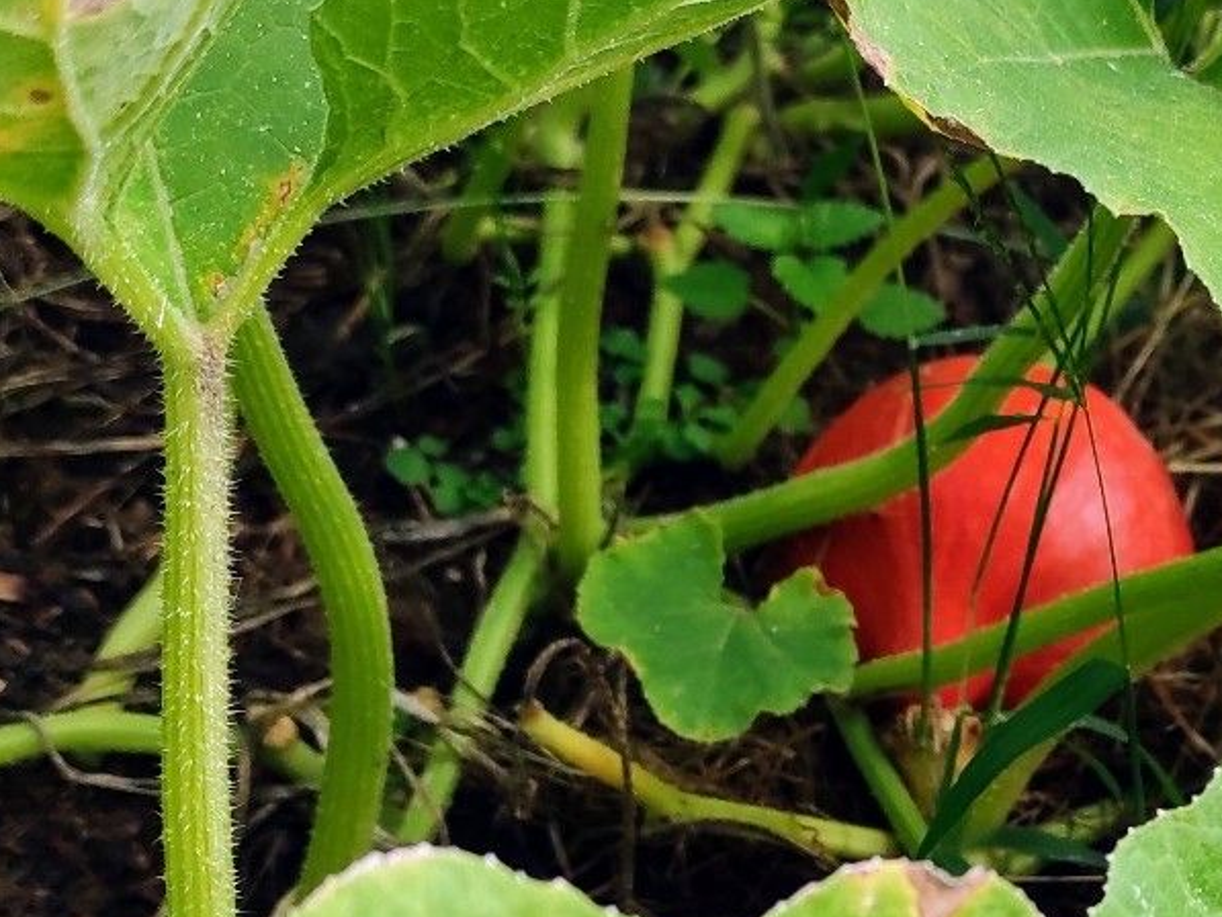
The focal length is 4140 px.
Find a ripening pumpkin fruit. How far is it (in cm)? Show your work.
Position in the image: (991, 518)
Endpoints: (811, 563), (1171, 473)
Span in pixels = √((1171 - 811)² + (563 - 473)²) = 371 px
True span ≈ 12.1 cm
Distance from the camera = focal length · true span / span in pixels = 4140 · 12.1 / 371 = 135.0 cm
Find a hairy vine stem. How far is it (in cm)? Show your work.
Position in the image: (336, 596)
Endpoints: (263, 306), (369, 850)
Span in pixels = √((369 - 263)² + (850 - 306)²) = 554 px
True span ≈ 14.4 cm
Distance from the camera = focal length · true span / span in pixels = 4140 · 14.4 / 554 = 107.6 cm
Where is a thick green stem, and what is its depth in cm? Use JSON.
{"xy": [193, 678], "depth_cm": 89.0}
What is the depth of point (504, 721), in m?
1.341
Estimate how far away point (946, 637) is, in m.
1.338
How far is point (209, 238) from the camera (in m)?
0.925
